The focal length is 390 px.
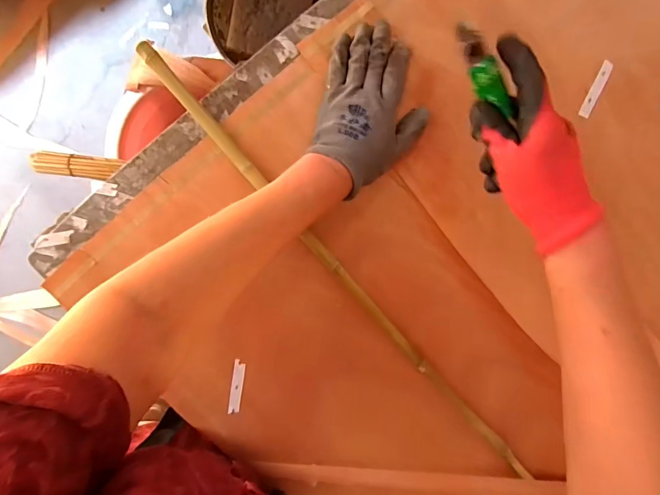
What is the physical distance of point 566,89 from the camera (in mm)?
464

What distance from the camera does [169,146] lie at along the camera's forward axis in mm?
424

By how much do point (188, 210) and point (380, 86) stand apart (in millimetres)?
245

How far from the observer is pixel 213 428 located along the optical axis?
1.595 feet

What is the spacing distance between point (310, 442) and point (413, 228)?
30.1cm

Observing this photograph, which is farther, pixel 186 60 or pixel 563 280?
pixel 186 60

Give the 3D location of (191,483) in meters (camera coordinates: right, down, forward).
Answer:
(-0.090, 0.153, 0.251)

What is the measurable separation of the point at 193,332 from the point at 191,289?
0.121ft

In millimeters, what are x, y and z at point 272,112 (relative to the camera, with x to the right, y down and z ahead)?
(-64, -150, 436)

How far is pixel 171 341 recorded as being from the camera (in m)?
0.301

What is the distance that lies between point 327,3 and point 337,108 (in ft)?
0.404

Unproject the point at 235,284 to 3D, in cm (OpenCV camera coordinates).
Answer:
(-8.4, 3.3, 34.3)

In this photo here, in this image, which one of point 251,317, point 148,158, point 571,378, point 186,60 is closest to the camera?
point 571,378

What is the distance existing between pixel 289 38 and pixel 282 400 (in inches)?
16.59

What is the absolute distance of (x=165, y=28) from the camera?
110.2cm

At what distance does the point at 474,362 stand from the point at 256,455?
302mm

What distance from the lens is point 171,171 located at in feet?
1.402

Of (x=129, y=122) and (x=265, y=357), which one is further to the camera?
(x=129, y=122)

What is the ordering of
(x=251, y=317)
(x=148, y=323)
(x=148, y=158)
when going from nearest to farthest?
(x=148, y=323) → (x=148, y=158) → (x=251, y=317)

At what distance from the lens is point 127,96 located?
0.660m

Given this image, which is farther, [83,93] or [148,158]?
[83,93]

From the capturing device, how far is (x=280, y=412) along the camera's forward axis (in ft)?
1.584

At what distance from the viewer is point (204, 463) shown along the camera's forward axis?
0.278 metres
